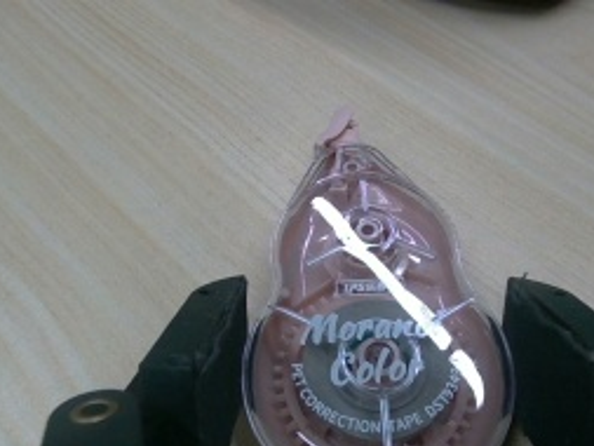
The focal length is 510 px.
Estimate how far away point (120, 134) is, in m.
0.145
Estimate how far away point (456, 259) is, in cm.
9.6
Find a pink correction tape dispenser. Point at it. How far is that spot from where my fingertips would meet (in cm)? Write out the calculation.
Where the fingertips would meet: pixel (370, 311), depth: about 11.2 cm
Pink correction tape dispenser: pixel (381, 383), depth: about 8.1 cm
Ahead = object depth - fingertip depth = 8.1 - 11.2 = -3.1 cm
Right of the fingertips: about -0.1 cm
Down from the fingertips: about 1.0 cm
Distance = sqrt(ahead^2 + right^2 + down^2) = sqrt((-3.1)^2 + (-0.1)^2 + 1.0^2) = 3.3 cm
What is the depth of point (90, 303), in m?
0.118
